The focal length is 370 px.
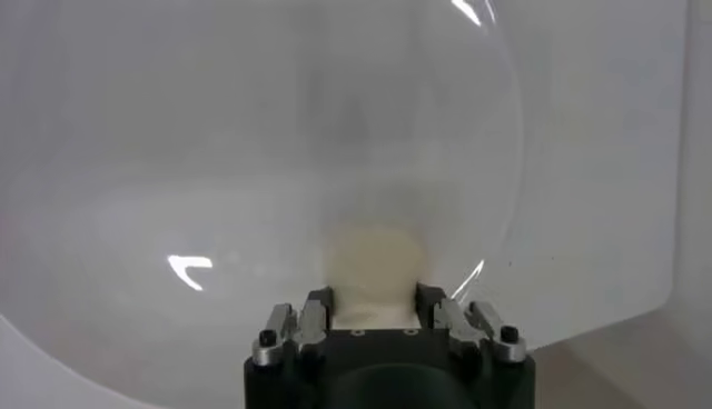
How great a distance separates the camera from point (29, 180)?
0.183 meters

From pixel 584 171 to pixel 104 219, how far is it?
13.47 inches

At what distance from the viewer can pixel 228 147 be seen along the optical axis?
0.213 meters

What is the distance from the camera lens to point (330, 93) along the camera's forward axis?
0.737 feet

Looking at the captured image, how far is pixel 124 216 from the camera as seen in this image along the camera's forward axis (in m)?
0.201

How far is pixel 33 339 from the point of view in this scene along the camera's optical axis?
194 mm

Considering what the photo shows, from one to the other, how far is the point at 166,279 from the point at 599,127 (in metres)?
0.338

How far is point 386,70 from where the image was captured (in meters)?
0.232

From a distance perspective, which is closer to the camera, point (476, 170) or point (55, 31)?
point (55, 31)

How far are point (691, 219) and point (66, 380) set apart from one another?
1.658ft

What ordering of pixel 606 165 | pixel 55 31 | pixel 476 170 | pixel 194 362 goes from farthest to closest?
pixel 606 165, pixel 476 170, pixel 194 362, pixel 55 31

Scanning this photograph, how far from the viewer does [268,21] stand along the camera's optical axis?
0.678 ft

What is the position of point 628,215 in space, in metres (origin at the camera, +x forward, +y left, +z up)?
(0.321, -0.238, -0.003)

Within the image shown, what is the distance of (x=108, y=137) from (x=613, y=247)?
389mm

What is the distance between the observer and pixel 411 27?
230 mm

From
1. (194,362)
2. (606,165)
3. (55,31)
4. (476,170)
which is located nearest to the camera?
(55,31)

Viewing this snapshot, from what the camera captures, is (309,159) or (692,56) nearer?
(309,159)

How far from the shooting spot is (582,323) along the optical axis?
0.326m

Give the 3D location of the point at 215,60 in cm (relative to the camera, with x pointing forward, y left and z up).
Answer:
(20.3, 8.0, 8.4)

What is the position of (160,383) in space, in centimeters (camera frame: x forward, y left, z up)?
(21.9, 12.0, -10.4)

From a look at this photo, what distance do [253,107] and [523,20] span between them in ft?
0.660
